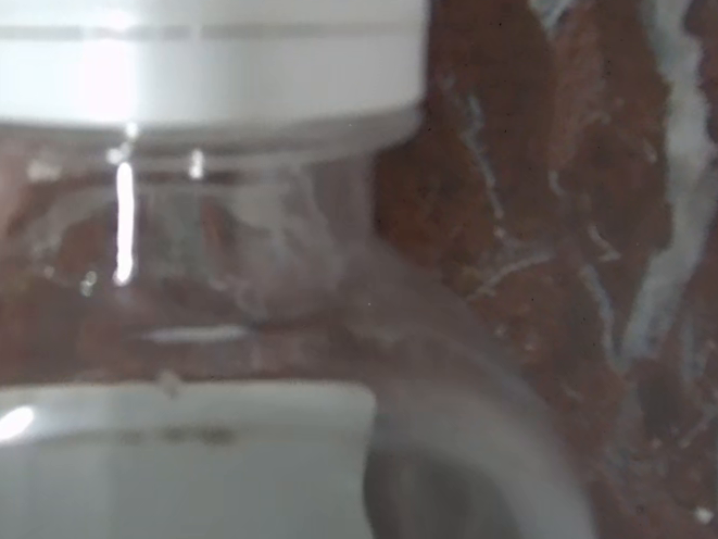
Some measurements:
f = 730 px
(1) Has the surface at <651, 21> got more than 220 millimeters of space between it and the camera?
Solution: no
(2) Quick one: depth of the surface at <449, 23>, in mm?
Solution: 90 millimeters
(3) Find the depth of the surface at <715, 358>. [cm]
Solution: 11.9 centimeters
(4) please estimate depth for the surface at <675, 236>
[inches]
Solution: 4.3 inches
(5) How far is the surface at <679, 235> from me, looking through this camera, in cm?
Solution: 11.0 centimeters
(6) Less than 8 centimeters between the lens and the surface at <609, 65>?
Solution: no
